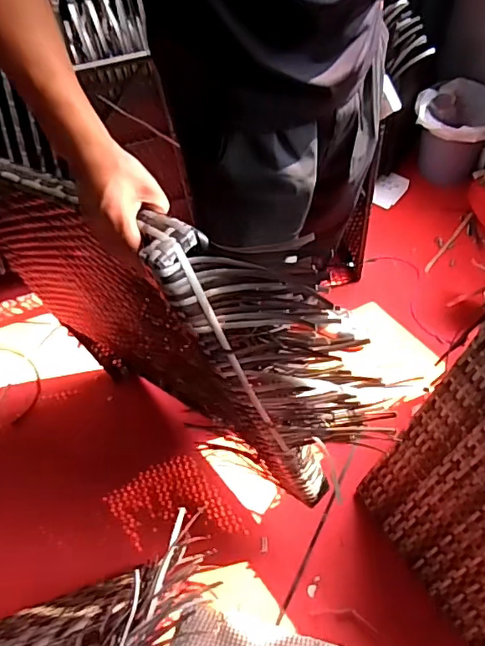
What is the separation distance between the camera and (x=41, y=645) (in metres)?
0.87

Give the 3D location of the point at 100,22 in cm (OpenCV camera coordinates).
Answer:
(-27.7, -60.7, 117.0)

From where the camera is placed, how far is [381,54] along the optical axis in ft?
2.55

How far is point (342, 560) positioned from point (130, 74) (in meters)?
1.16

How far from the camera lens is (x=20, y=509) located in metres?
1.31

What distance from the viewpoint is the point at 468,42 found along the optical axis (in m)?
1.58

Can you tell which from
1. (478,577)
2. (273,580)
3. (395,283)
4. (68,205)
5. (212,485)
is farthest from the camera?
(395,283)

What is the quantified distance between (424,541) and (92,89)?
1.18 m

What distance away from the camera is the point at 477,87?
1.59 metres

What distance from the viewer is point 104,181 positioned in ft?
1.95

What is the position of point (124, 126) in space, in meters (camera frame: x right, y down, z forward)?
(-0.251, -0.431, 1.251)

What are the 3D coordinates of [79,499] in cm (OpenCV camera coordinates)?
(-38.3, 42.9, 130.5)

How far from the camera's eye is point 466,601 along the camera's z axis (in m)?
0.98

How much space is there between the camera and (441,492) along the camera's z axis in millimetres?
968

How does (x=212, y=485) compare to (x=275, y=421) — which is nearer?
(x=275, y=421)

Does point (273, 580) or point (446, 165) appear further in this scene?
point (446, 165)

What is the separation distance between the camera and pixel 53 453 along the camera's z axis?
1.37 m

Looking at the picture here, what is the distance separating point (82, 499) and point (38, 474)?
12.9cm

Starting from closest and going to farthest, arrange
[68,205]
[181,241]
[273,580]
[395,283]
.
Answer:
[181,241]
[68,205]
[273,580]
[395,283]

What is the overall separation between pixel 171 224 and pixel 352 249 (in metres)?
1.01

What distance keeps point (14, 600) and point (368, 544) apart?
802 millimetres

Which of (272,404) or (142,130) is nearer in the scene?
(272,404)

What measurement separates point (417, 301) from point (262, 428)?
2.875 feet
